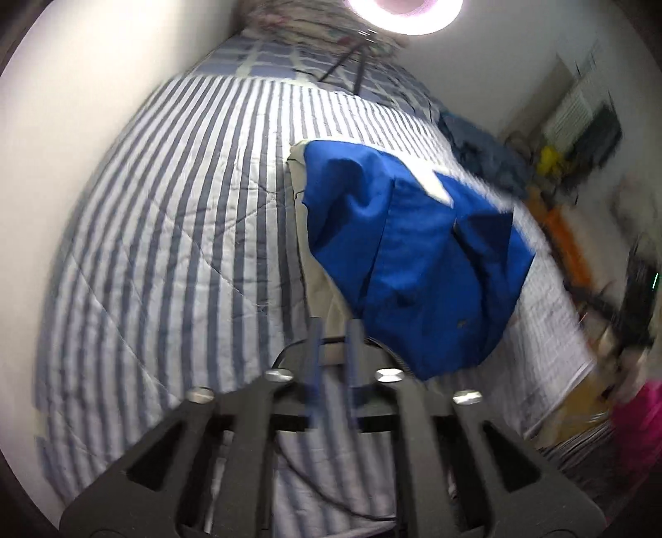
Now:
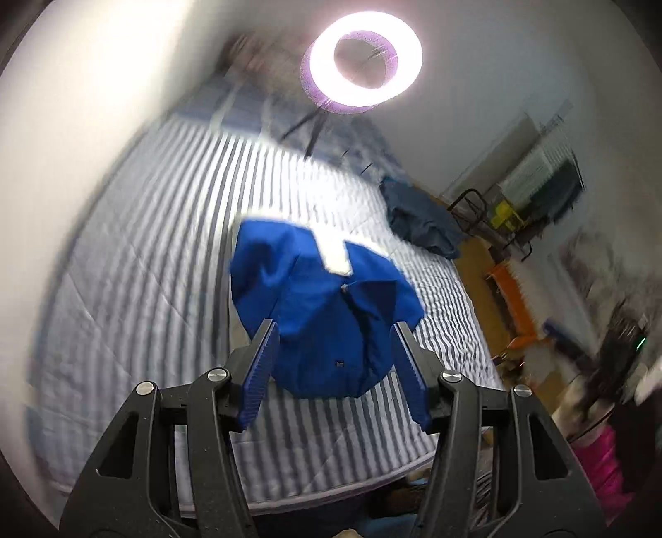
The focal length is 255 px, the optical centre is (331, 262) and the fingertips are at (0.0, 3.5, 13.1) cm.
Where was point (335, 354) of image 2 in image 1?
[456, 310]
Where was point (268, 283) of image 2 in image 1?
[364, 216]
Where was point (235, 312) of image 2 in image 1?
[316, 265]
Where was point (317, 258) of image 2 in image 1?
[417, 185]
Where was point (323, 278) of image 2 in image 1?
[432, 208]
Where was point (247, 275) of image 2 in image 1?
[331, 207]
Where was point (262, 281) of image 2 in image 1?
[353, 214]
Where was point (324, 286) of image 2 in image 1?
[436, 218]
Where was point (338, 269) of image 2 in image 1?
[442, 198]
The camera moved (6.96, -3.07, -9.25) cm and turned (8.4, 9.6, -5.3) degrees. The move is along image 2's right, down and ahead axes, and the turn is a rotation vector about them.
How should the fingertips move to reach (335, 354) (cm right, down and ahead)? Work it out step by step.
In image 1: (456, 310)
Lens distortion: too large to triangulate
Estimated depth ~ 31.4 cm
Right of the camera ~ 0.5 cm
Down from the camera ~ 11.9 cm
From the fingertips = (right, down, depth) - fingertips = (0.5, 11.9, 31.4) - (0.0, 3.5, 13.1) = (0.5, 8.4, 18.3) cm
Would the fingertips close on that exact spot? no
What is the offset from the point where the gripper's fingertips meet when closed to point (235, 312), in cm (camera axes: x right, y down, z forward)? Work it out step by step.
In image 1: (316, 265)
Lens distortion: too large to triangulate
Estimated depth ~ 31.7 cm
Right of the camera ~ -12.8 cm
Down from the camera ~ 6.5 cm
From the fingertips = (right, down, depth) - fingertips = (-12.8, 6.5, 31.7) - (0.0, 3.5, 13.1) = (-12.8, 3.0, 18.6) cm
Would the fingertips close on that exact spot? no
